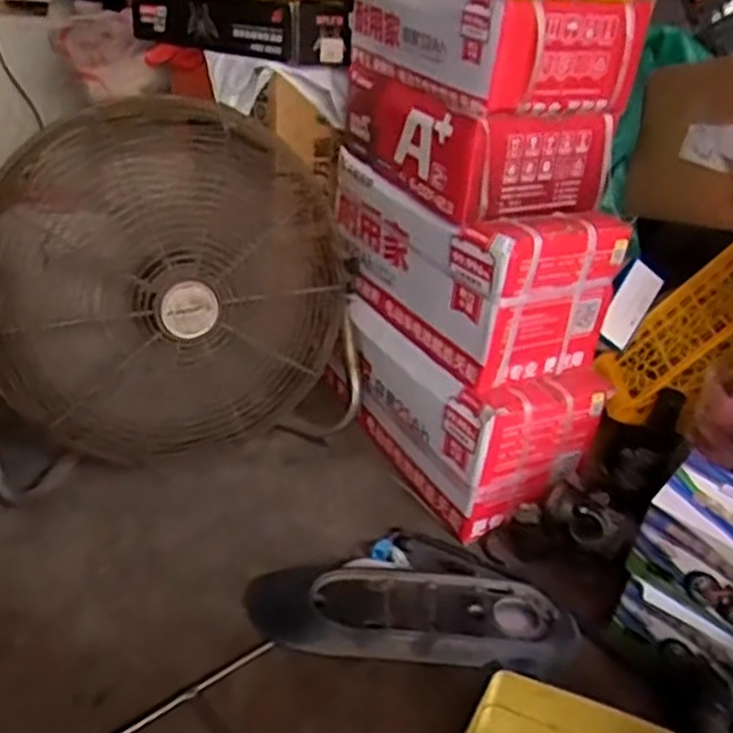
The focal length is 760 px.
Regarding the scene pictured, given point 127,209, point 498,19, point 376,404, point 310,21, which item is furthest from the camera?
point 376,404

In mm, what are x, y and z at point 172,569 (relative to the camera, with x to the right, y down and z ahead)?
(-231, 242, 905)

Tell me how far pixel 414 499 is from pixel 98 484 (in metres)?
0.433

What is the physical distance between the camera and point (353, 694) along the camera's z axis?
2.538ft

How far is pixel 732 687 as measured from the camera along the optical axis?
32.12 inches

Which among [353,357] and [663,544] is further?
[353,357]

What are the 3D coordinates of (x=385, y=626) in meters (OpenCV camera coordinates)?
(0.020, 0.283, 0.826)

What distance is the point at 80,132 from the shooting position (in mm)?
862

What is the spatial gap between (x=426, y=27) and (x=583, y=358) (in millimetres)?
468

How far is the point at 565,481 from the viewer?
1017 millimetres

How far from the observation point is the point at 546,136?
2.913 ft

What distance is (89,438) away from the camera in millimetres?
918

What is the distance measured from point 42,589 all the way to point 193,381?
0.290m

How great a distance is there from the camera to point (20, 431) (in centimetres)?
103.1

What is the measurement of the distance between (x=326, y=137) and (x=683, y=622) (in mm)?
827

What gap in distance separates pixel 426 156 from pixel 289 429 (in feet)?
1.541

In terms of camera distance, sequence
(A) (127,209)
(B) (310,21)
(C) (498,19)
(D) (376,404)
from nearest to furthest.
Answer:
(C) (498,19) < (A) (127,209) < (B) (310,21) < (D) (376,404)

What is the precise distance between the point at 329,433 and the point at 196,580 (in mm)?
349

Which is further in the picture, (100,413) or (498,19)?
(100,413)

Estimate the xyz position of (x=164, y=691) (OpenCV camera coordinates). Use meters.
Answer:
(-0.205, 0.330, 0.771)

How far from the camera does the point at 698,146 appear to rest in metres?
1.008

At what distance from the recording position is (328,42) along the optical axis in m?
1.067

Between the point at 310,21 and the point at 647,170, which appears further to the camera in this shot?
the point at 647,170
